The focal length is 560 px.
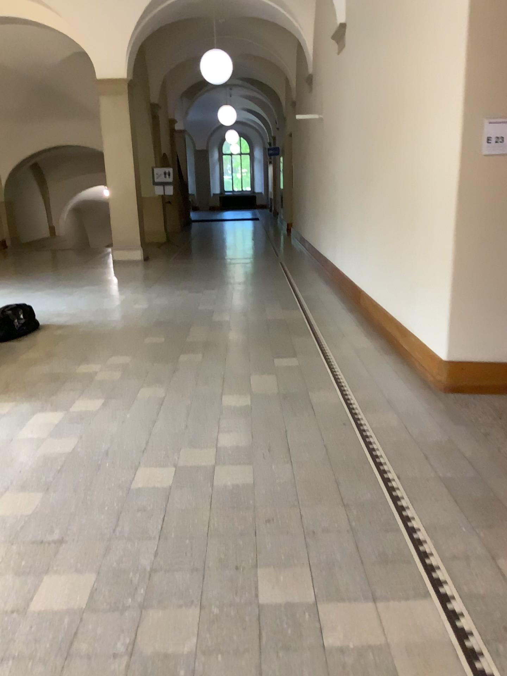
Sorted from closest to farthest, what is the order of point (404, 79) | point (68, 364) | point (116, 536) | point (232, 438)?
point (116, 536) → point (232, 438) → point (404, 79) → point (68, 364)

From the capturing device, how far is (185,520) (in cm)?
243

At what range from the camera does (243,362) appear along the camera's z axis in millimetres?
4508

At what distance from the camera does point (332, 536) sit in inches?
90.4

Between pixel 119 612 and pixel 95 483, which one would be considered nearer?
pixel 119 612

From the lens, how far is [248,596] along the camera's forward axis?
196cm

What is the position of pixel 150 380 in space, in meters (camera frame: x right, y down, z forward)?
(-0.76, 0.37, 4.16)

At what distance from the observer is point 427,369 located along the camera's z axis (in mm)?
4082

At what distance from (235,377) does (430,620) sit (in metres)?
2.52

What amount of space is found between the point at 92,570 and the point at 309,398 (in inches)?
77.2

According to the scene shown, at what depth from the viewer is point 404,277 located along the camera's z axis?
4.47m

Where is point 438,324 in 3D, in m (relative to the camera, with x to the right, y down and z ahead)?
(1.30, -0.04, 3.91)

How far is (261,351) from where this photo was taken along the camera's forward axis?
4.75 meters

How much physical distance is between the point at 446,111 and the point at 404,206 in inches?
33.3

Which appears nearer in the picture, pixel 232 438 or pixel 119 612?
pixel 119 612

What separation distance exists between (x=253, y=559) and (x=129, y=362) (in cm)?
269

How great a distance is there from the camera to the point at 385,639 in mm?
1770

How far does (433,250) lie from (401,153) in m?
0.91

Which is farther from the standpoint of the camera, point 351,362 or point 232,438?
point 351,362

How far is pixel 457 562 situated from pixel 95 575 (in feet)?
4.45

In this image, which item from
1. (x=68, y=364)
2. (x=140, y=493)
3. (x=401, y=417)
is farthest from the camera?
(x=68, y=364)

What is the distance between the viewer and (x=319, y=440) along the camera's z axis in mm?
3154

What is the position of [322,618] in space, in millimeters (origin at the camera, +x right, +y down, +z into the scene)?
(232, 954, 1858)
